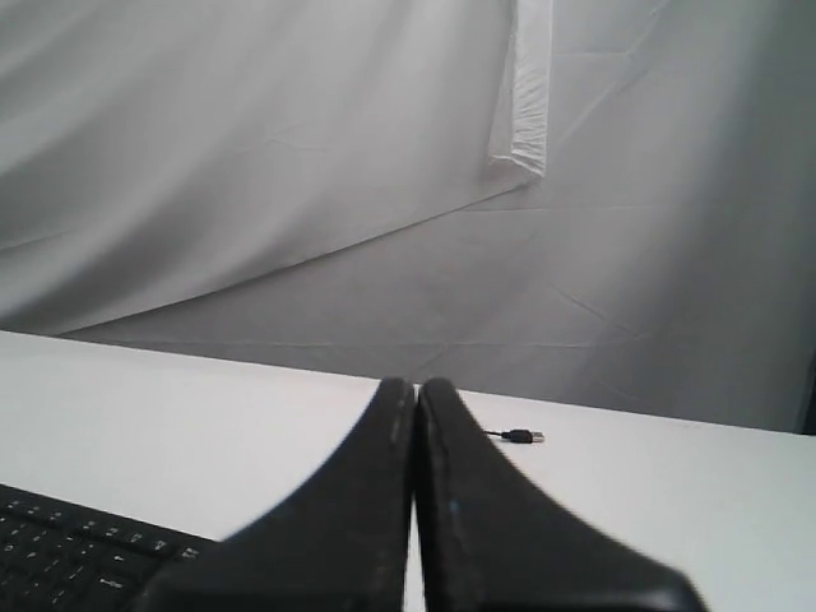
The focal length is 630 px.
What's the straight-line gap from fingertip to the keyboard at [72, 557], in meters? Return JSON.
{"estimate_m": 0.357}
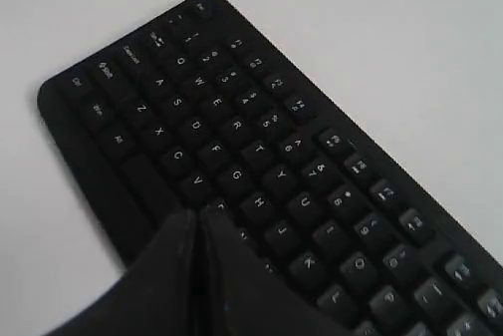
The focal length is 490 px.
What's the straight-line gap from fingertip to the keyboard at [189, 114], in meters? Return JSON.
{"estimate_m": 0.171}
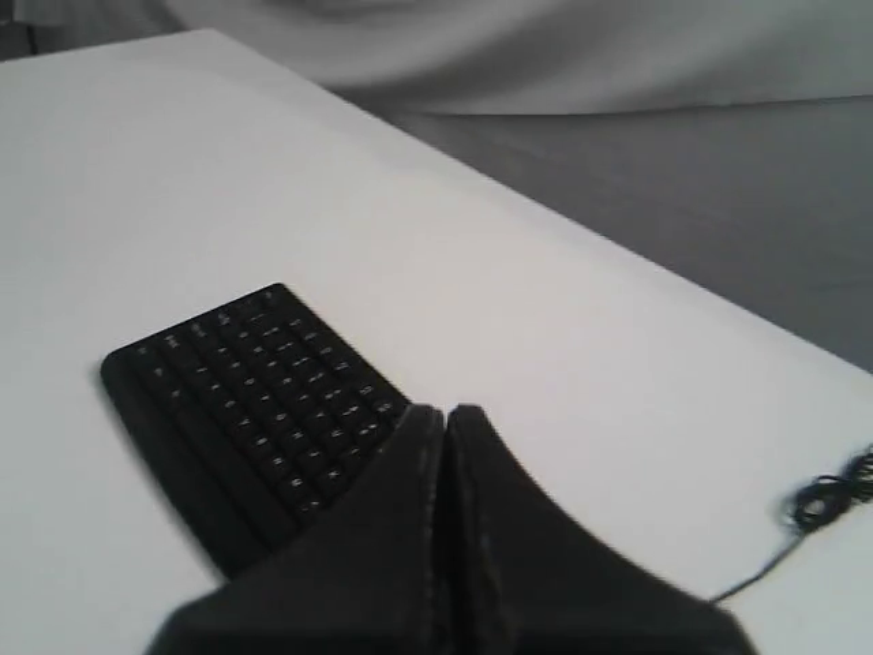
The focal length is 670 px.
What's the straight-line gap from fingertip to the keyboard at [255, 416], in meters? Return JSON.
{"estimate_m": 0.331}
